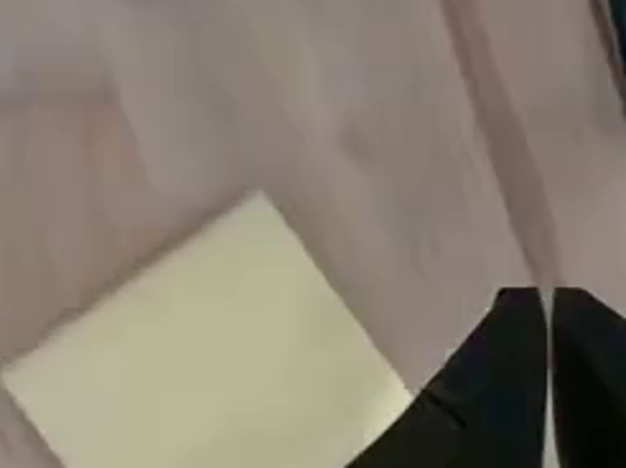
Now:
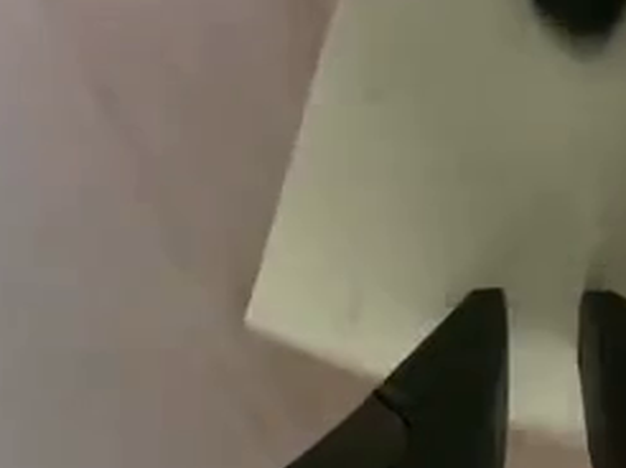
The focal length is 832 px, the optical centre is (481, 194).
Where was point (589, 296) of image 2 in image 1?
on the gripper
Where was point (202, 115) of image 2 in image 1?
[18, 258]
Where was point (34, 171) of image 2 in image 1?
out of view
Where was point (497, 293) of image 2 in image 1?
on the gripper
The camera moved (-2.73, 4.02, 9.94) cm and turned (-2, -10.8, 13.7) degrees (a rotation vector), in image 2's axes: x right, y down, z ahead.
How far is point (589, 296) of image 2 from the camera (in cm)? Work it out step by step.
Match in image 1: it moves with the camera, so can't triangulate
Depth by eye ≈ 10.4 cm
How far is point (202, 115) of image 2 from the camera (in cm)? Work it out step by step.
Match in image 1: (18, 258)
Lens distortion: small
Corrected for the turn = (18, 258) rotated by (2, 10.8, -13.7) degrees = (228, 306)
Disparity in y = 306 - 115 = 191 px
Pixels from centre = 306 - 194 = 112 px
Depth = (focal length · move down - pixels from centre · move ahead) / disparity = (832 · 4.02 - 112 · 9.94) / 191 = (3344.64 - 1113.28) / 191 = 2231.36 / 191 = 11.7 cm
